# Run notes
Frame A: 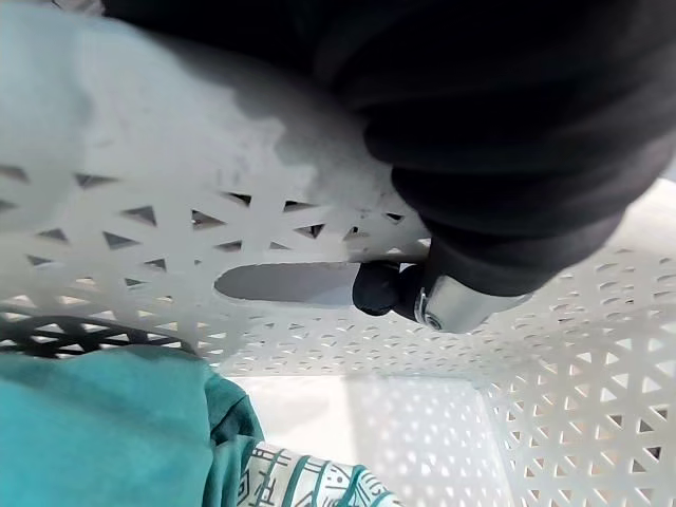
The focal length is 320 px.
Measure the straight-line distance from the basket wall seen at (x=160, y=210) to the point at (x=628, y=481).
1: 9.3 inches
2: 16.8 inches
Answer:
1
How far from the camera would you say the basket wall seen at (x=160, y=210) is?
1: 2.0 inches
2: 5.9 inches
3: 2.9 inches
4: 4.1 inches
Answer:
3
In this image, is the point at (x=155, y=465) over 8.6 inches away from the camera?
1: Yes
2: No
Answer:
2
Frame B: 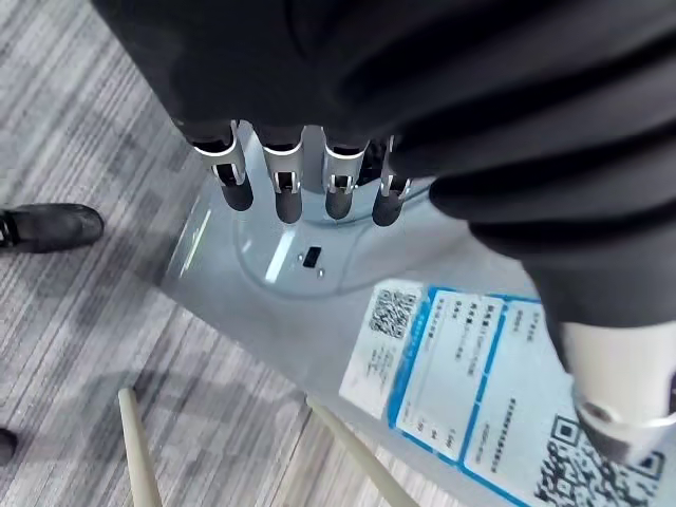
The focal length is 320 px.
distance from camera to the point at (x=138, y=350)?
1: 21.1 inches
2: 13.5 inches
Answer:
1
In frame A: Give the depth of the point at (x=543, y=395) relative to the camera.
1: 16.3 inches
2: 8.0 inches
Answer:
2
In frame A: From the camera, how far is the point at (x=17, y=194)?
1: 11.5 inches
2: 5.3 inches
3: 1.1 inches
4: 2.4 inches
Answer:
4
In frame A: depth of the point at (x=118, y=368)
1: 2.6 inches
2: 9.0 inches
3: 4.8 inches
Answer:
3
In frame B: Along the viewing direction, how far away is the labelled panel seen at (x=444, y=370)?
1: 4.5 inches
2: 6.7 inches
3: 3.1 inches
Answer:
1
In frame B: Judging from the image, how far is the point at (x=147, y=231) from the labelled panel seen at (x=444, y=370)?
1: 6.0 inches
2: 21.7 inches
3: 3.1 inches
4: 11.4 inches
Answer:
2
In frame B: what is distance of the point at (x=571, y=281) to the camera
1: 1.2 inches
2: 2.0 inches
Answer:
2
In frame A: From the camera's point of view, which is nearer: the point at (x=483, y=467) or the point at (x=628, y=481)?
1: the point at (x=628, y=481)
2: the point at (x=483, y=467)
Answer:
1
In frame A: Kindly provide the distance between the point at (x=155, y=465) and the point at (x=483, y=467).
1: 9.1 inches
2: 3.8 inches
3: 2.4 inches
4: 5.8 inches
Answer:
1
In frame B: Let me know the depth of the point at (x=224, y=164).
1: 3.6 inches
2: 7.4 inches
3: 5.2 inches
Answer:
3
